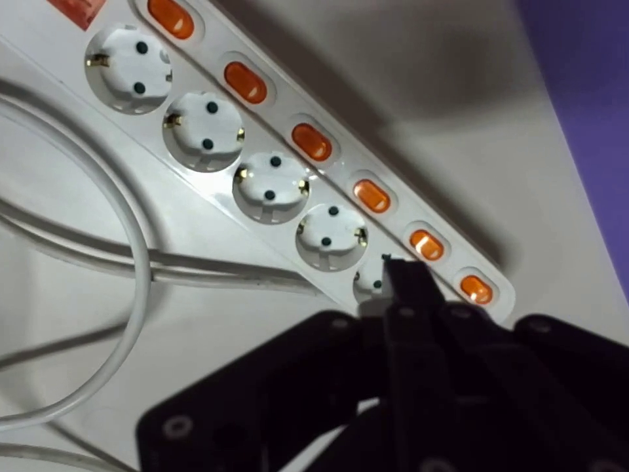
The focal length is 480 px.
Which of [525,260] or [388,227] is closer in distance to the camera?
[388,227]

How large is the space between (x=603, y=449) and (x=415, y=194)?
186mm

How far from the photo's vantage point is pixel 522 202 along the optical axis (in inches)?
11.47

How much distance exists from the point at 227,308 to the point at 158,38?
0.540 feet

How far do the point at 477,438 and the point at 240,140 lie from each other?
190 millimetres

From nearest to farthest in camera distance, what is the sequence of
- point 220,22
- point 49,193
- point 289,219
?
point 220,22 < point 289,219 < point 49,193

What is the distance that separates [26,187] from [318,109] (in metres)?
0.17

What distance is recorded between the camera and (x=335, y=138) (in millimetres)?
239

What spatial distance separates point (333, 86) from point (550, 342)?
18.6 centimetres

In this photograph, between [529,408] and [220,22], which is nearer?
[529,408]

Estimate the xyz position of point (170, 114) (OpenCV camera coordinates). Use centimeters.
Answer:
(-7.1, -6.0, 23.8)

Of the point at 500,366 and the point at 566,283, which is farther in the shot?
the point at 566,283

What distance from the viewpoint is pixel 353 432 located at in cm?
8.8

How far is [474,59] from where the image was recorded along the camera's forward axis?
25.8cm

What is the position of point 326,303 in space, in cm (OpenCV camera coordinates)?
(0.8, 4.4, 30.8)

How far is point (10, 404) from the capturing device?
336 mm

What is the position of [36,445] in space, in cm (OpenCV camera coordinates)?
(-19.9, 15.0, 34.6)

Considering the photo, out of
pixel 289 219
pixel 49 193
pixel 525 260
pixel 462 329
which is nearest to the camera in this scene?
pixel 462 329

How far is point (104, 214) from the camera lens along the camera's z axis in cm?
28.3

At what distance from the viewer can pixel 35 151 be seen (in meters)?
0.27

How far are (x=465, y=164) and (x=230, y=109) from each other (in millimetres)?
138

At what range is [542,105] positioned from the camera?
0.27 meters

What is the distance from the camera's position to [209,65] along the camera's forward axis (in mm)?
224
